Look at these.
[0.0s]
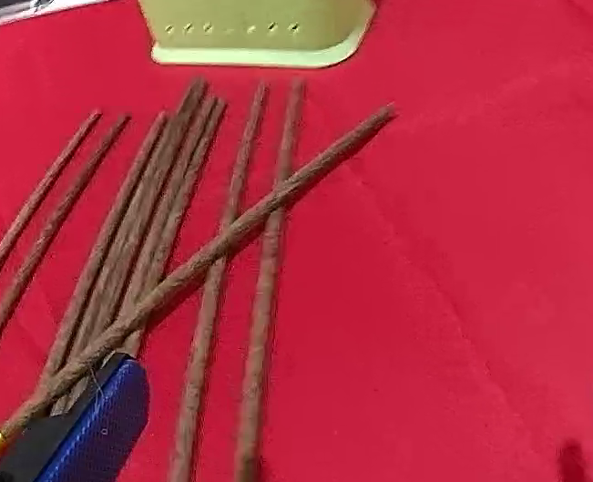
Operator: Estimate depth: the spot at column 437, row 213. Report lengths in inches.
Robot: 9.2
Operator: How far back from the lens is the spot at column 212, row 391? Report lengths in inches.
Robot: 8.1
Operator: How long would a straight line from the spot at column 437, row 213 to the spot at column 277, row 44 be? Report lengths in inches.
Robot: 5.9
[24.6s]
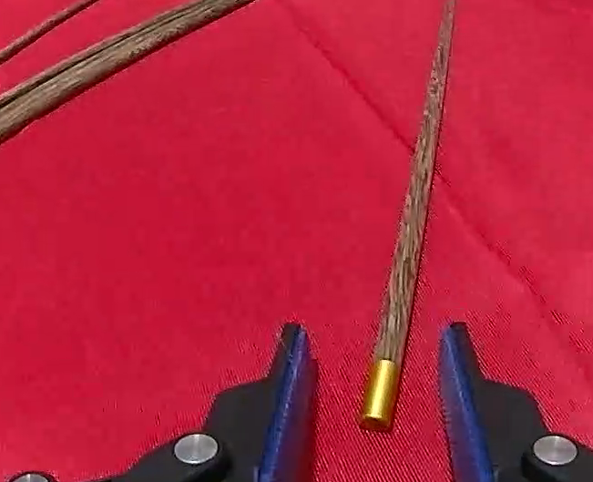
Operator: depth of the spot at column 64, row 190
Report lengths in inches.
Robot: 7.6
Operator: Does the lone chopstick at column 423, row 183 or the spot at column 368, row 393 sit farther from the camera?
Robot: lone chopstick at column 423, row 183
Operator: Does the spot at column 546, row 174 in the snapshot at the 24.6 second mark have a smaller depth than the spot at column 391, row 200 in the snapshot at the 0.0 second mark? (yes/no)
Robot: Yes.
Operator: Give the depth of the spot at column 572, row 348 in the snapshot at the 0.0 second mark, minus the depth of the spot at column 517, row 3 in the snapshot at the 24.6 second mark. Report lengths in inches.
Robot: -3.4
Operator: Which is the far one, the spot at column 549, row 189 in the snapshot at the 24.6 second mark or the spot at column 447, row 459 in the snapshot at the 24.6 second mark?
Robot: spot at column 549, row 189 in the snapshot at the 24.6 second mark
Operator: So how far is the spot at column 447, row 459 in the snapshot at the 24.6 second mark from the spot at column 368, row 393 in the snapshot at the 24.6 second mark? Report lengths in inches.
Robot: 0.9
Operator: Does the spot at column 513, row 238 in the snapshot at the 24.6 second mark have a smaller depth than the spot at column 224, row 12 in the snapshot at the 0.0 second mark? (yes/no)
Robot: Yes.
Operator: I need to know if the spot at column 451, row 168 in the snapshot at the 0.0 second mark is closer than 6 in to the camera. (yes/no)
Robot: No.
